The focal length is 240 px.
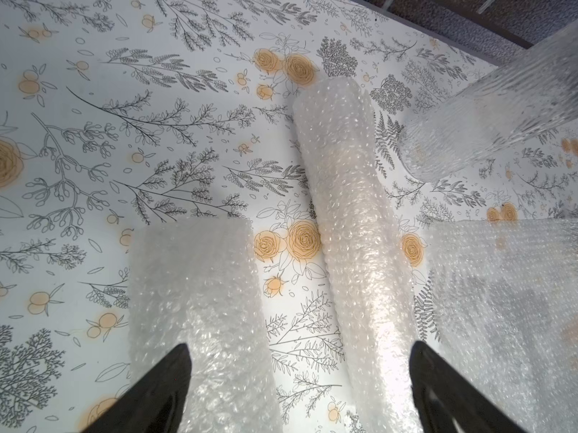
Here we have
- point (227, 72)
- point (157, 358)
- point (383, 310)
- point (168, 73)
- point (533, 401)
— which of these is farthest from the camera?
point (533, 401)

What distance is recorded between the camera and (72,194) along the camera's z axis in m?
0.204

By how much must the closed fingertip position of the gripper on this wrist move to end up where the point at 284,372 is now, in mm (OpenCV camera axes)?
(-7, 90, 138)

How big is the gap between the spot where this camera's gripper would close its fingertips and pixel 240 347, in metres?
0.081

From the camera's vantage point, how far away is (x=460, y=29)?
0.410 m

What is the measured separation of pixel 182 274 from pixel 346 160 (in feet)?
0.517

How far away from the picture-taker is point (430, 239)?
31.7 cm

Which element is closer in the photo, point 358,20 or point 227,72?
point 227,72

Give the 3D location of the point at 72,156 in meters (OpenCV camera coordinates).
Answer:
(-0.180, -0.047, 0.208)

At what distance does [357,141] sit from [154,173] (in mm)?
187

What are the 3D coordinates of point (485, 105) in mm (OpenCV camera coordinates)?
(188, -100, 226)

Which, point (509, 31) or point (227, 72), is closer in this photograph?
point (227, 72)

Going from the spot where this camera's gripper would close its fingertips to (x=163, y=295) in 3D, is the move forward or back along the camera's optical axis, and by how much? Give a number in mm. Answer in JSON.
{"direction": "forward", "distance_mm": 53}

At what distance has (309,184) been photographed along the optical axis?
0.247m

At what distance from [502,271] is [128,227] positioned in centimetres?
47.8

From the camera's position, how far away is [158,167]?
22.8 centimetres

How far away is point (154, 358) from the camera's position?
145 millimetres

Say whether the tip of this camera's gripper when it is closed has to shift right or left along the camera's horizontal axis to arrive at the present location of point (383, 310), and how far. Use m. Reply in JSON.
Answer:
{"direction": "right", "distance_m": 0.078}

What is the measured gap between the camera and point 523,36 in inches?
16.27

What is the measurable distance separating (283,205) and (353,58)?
0.724 ft

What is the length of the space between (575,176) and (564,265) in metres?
0.191

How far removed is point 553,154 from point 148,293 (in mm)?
682

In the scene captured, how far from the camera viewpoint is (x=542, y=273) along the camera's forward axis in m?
0.379

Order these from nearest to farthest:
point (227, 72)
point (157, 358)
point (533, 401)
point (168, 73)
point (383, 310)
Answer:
point (157, 358), point (383, 310), point (168, 73), point (227, 72), point (533, 401)

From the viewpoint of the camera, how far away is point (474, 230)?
1.133ft

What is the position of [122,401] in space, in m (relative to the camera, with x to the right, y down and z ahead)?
(-0.045, 0.047, 0.068)

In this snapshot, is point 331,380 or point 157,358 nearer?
point 157,358
